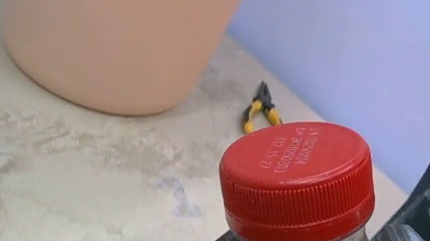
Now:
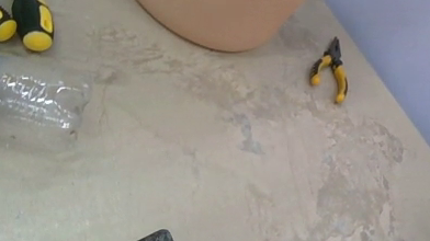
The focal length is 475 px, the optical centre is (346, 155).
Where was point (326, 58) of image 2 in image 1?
[256, 104]
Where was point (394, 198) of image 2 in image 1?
hidden
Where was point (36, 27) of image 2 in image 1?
out of view
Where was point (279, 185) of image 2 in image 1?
out of view
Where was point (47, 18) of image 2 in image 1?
out of view
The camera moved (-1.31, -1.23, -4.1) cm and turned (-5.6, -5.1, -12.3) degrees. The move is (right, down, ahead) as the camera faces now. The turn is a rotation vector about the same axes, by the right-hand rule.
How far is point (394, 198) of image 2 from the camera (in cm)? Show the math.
In image 1: hidden, so can't triangulate
Depth ≈ 63.7 cm
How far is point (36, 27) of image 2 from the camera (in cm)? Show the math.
In image 1: out of view, so can't triangulate
Depth ≈ 39.6 cm
